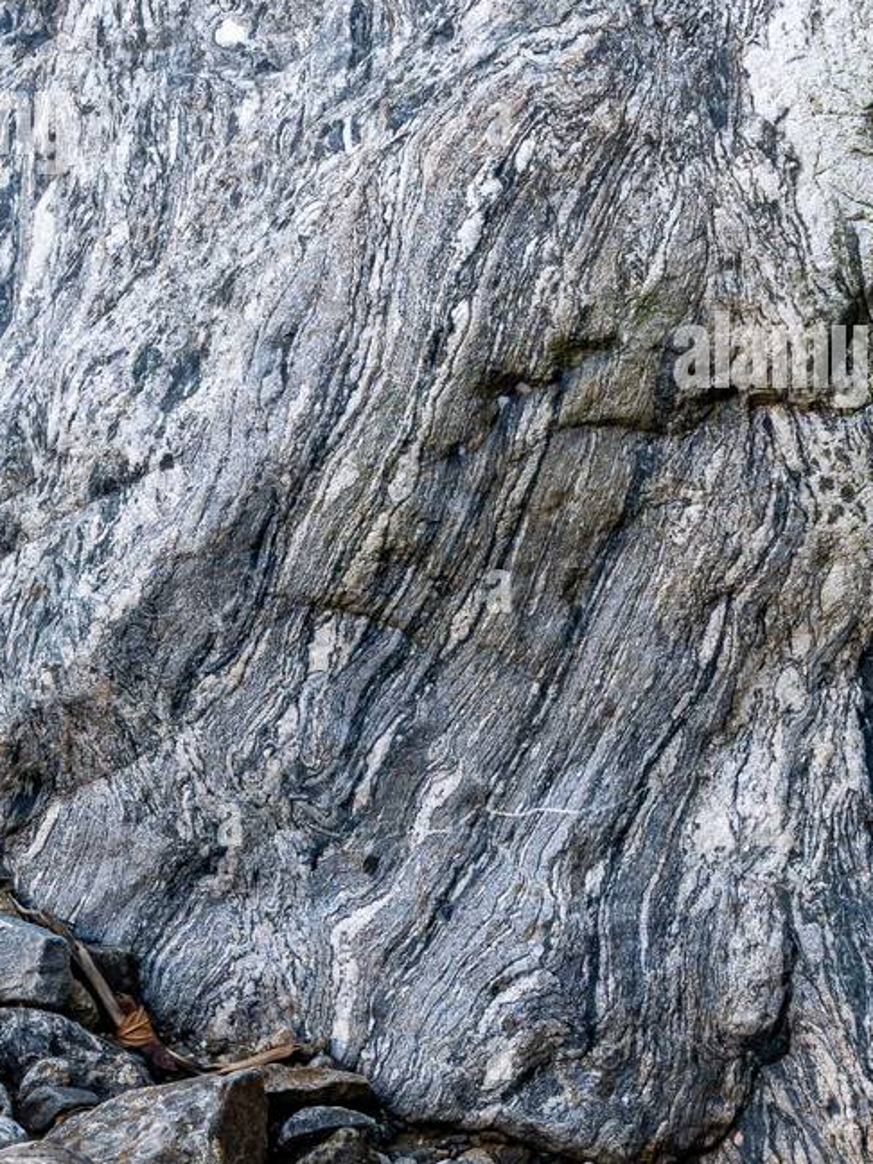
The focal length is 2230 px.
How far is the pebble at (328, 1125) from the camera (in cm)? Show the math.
Edge pixels: (272, 1144), (380, 1124)
Physical size ~ 21.0 cm
Size in pixels = sqrt((380 - 272)**2 + (1144 - 1124)**2) = 110 px
Depth = focal length * physical size / size in pixels = 2230 * 21.0 / 110 = 425.7 cm
